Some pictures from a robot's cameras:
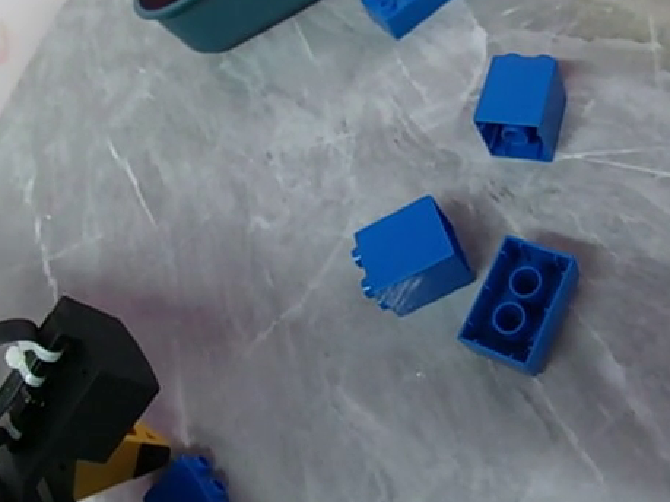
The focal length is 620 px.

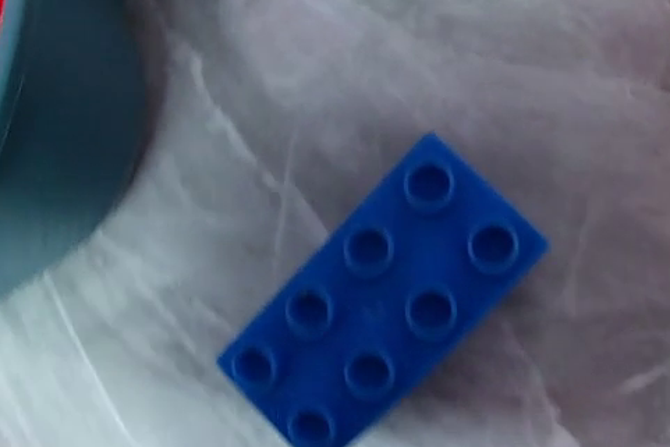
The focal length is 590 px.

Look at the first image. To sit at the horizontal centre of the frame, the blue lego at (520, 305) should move left.
